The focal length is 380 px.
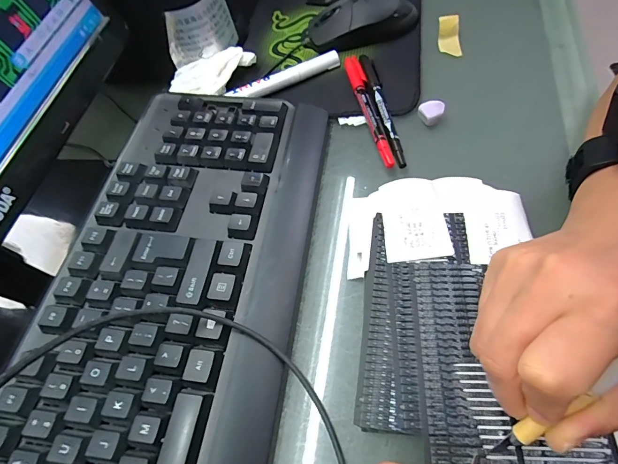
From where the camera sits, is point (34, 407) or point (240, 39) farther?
point (240, 39)

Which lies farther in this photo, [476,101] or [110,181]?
[476,101]

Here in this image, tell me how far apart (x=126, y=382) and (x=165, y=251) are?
8.3 cm

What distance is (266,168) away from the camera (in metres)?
0.297

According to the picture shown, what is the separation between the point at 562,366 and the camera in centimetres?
13.2

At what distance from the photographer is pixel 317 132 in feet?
1.089

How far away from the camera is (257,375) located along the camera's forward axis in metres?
0.230

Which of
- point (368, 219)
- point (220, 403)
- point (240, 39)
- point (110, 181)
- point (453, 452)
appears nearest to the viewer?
point (453, 452)

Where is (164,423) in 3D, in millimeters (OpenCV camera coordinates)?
(-78, 104, 209)

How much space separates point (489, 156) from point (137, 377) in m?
0.295

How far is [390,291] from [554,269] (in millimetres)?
95

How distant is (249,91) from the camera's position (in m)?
0.367

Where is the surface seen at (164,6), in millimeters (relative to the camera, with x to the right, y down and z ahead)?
(-129, -201, 345)

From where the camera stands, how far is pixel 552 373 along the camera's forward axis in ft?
0.433

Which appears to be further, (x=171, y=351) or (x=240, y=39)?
(x=240, y=39)

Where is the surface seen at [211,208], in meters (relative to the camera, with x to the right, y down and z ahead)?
(-0.071, -0.018, 0.282)

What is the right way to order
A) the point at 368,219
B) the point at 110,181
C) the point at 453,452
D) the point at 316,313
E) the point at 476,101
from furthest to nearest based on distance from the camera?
1. the point at 316,313
2. the point at 476,101
3. the point at 110,181
4. the point at 368,219
5. the point at 453,452

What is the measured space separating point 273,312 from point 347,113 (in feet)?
0.645

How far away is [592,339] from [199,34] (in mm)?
390

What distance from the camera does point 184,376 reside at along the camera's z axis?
0.220 metres

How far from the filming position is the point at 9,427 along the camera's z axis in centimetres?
21.5

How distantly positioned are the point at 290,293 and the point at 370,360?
0.235ft

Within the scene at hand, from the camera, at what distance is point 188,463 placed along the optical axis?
0.655 ft
